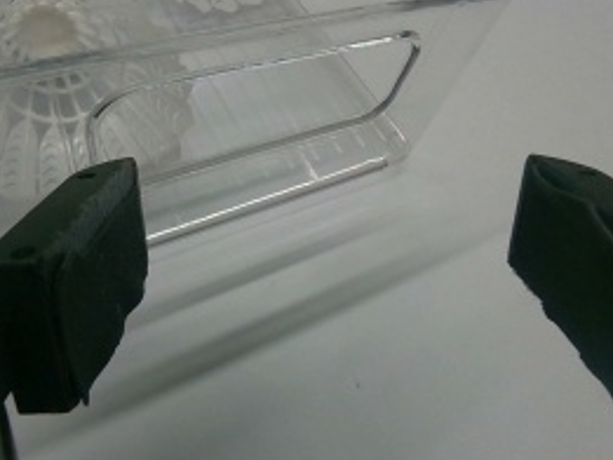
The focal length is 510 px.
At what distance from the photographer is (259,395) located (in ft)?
0.457

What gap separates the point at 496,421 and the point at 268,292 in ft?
0.253

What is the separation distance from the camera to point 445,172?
20.3 cm

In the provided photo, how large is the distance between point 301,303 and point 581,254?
0.087 meters

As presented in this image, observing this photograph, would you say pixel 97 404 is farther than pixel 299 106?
No

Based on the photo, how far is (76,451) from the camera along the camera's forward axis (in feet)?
0.397

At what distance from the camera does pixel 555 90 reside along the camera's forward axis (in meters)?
0.253

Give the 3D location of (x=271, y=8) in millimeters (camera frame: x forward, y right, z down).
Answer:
(231, -16, -103)

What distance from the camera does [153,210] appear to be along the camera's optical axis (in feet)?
0.524

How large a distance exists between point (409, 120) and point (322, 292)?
2.74 inches

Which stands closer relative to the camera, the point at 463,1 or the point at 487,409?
the point at 463,1

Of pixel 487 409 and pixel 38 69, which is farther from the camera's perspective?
pixel 487 409

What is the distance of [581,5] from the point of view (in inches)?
12.27

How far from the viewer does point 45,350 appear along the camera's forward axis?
7.1cm

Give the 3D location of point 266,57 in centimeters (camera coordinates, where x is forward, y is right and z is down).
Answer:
(10.9, -0.9, -3.8)

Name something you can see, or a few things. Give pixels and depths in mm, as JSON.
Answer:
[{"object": "shuttlecock", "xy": [45, 17], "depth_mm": 154}, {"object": "tray wall", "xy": [430, 78], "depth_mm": 155}]

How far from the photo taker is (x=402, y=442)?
0.143 meters

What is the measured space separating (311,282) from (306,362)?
0.025 metres
